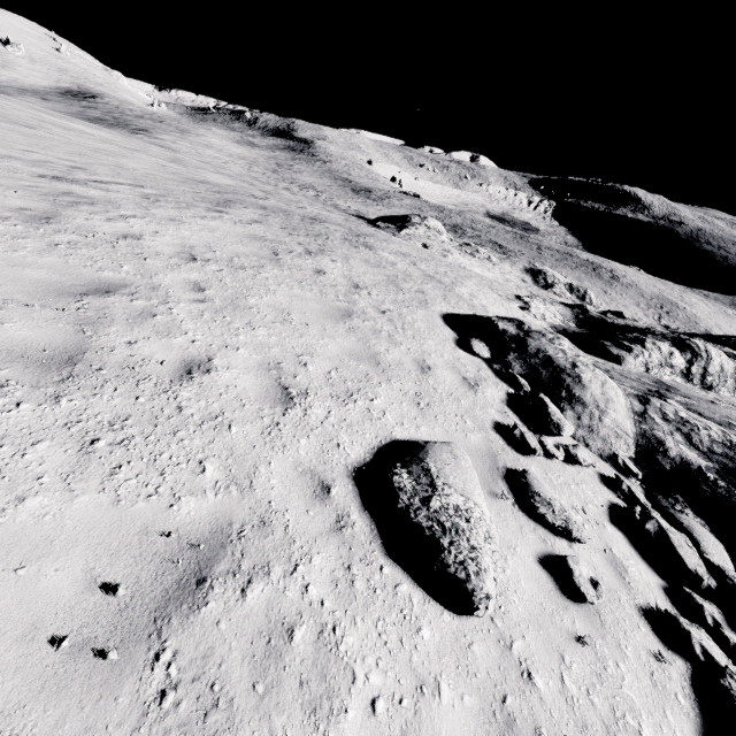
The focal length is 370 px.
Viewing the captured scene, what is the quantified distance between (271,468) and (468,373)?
5386 mm

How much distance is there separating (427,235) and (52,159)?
26.3 meters

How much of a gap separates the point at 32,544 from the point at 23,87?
4779 inches

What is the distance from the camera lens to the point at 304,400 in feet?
15.4

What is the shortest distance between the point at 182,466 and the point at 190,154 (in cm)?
4259

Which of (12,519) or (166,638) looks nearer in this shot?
(166,638)

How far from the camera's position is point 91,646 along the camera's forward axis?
2096 mm

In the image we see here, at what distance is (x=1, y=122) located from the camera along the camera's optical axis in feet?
37.6

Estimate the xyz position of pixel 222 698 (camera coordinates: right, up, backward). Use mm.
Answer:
(-854, -1941, -2160)

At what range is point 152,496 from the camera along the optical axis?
9.56 ft

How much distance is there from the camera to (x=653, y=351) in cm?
1745

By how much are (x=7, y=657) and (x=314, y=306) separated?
6181 mm

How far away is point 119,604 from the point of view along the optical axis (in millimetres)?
2297

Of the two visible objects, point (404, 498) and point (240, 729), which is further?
point (404, 498)

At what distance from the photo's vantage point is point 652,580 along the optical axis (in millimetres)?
5066

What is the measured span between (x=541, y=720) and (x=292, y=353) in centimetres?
467

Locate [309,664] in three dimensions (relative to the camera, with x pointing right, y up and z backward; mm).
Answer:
(-392, -1998, -2482)

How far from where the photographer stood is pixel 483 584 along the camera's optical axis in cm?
330

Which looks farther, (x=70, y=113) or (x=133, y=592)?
(x=70, y=113)

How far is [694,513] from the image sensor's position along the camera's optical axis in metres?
7.07

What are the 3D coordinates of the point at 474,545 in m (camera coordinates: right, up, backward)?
(1.03, -1.72, -3.56)

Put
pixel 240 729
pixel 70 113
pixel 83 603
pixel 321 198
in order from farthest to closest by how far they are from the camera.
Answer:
pixel 70 113
pixel 321 198
pixel 83 603
pixel 240 729

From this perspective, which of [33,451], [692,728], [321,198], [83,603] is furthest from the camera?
[321,198]
